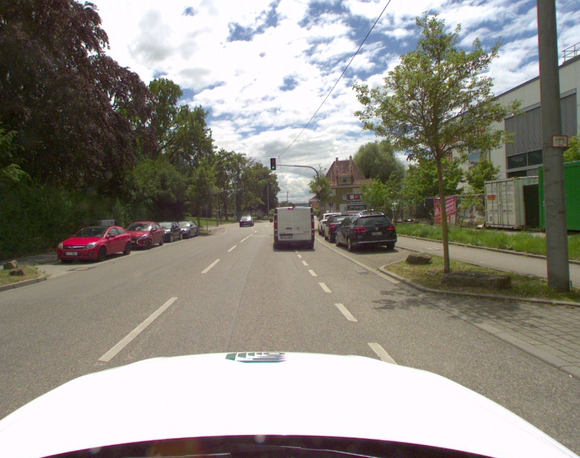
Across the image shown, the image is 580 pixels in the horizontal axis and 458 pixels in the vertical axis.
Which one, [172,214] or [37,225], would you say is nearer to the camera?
[37,225]

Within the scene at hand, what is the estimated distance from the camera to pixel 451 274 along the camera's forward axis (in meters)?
7.51

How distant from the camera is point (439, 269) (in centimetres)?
925

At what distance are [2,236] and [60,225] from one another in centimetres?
422

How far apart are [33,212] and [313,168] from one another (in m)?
21.7

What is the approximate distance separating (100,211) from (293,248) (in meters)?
13.1

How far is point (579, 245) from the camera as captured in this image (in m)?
10.3

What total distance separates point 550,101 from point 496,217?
16645 millimetres

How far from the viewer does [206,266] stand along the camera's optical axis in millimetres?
10851

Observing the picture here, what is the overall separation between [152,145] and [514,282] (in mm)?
25294

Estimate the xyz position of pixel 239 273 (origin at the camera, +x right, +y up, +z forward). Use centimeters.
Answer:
(-143, -117, 974)

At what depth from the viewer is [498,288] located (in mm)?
6901

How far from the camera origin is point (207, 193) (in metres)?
35.1

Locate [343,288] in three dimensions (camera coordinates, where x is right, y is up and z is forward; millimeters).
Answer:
(1048, -1210, 7804)

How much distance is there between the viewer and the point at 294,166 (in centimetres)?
3184

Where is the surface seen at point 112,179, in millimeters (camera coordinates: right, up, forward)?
(-13535, 3686, 26008)

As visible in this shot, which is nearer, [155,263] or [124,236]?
[155,263]

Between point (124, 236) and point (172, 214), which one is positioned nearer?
point (124, 236)

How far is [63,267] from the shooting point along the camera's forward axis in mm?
12176

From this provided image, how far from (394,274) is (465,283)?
186 cm

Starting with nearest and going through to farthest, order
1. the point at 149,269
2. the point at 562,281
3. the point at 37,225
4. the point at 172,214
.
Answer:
the point at 562,281 < the point at 149,269 < the point at 37,225 < the point at 172,214

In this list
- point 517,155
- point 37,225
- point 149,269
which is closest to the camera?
point 149,269

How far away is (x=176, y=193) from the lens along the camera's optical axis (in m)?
33.0
